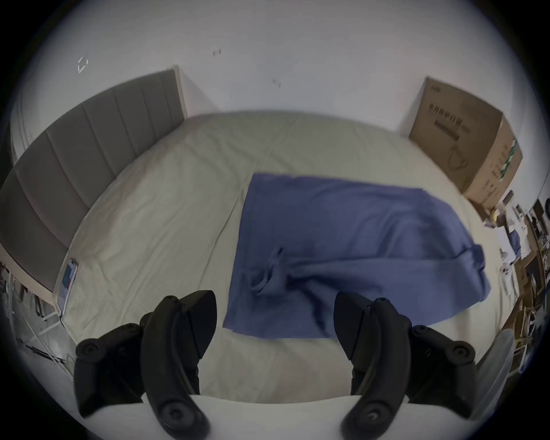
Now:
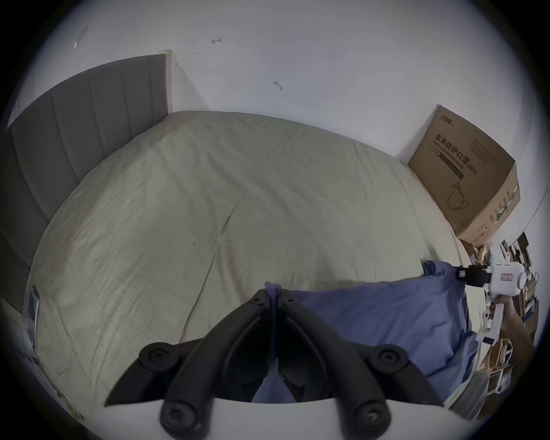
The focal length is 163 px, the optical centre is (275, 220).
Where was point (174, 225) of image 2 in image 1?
[208, 185]
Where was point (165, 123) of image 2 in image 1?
[184, 125]
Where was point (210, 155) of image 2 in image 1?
[229, 142]
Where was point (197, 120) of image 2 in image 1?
[212, 120]
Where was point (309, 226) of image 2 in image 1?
[309, 178]
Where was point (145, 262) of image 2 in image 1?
[187, 210]
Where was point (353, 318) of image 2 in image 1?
[349, 235]
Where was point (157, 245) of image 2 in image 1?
[197, 198]
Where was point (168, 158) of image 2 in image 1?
[195, 148]
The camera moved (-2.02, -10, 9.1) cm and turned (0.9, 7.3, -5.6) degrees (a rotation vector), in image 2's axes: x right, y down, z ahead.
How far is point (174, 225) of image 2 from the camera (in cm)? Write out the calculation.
In image 1: (208, 185)
Lens distortion: too large to triangulate
Depth ≈ 23.9 cm
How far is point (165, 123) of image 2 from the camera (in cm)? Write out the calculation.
In image 1: (184, 125)
Lens distortion: too large to triangulate
Depth ≈ 54.6 cm
